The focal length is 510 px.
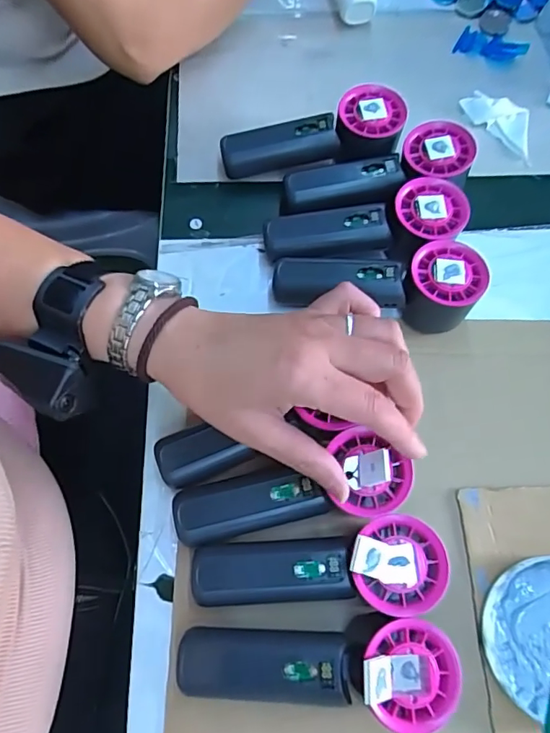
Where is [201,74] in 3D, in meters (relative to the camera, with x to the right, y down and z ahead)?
(-0.073, -0.289, 0.501)

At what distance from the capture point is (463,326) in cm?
41.5

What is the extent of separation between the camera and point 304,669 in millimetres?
291

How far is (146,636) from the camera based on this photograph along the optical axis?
33.2cm

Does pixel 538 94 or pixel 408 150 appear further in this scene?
pixel 538 94

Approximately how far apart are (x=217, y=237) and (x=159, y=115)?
0.879ft

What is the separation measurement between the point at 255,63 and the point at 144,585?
0.493 meters

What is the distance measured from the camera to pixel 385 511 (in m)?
0.317

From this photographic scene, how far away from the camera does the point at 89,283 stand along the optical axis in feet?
0.979

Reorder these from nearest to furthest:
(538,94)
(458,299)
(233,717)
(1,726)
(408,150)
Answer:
(1,726)
(233,717)
(458,299)
(408,150)
(538,94)

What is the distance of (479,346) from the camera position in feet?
1.352

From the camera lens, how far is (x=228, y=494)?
1.093 ft

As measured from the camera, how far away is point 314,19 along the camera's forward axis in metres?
0.535

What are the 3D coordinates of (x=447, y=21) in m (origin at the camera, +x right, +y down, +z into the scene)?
(0.181, -0.364, 0.534)

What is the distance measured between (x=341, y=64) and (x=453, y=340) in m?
0.310

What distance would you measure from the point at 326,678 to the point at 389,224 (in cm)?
31.6

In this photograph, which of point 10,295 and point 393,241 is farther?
point 393,241

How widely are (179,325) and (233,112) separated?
298 mm

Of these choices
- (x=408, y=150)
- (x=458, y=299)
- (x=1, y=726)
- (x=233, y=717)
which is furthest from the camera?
(x=408, y=150)

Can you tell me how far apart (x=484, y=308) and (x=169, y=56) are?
36.4cm

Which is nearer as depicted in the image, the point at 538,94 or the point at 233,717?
the point at 233,717

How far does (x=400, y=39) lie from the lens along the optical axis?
1.702ft

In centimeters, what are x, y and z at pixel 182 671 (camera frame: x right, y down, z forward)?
(-5.5, 18.2, 30.2)
